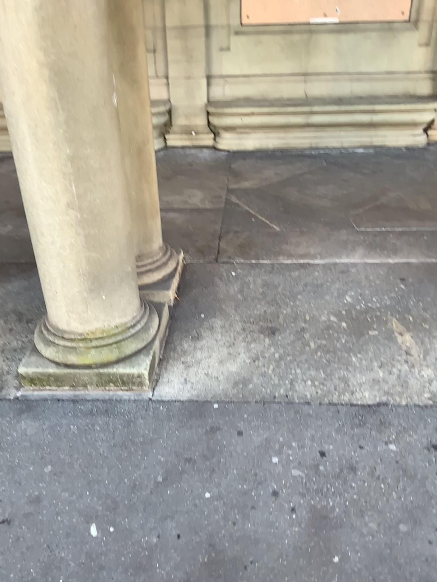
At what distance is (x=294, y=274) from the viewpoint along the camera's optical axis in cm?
312

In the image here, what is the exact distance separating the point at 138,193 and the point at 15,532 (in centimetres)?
146

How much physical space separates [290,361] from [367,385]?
0.36 m

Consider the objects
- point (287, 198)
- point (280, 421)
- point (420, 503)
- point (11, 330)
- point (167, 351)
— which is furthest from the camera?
point (287, 198)

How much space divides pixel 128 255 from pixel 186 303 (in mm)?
739

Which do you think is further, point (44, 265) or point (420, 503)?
point (44, 265)

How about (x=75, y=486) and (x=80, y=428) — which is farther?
(x=80, y=428)

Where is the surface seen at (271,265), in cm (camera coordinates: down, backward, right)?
(-16, -324, 33)

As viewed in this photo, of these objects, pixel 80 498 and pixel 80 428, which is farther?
pixel 80 428

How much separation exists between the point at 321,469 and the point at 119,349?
0.97m

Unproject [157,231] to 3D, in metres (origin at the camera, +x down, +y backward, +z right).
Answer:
(-0.33, -2.85, -0.34)

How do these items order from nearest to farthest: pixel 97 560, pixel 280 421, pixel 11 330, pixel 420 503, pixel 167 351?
pixel 97 560 < pixel 420 503 < pixel 280 421 < pixel 167 351 < pixel 11 330

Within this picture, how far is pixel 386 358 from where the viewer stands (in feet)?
7.88

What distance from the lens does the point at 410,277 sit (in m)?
3.09

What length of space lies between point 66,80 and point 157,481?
4.73 feet

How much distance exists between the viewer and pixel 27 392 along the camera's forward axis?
2285 millimetres

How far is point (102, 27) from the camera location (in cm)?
178

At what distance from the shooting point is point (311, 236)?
361 centimetres

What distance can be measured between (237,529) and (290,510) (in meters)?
0.19

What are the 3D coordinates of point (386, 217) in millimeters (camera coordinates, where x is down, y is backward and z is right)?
(-572, -3929, 1302)

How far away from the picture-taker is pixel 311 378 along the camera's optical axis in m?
2.29

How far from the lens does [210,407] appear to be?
215 cm

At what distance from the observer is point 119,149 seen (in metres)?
1.99
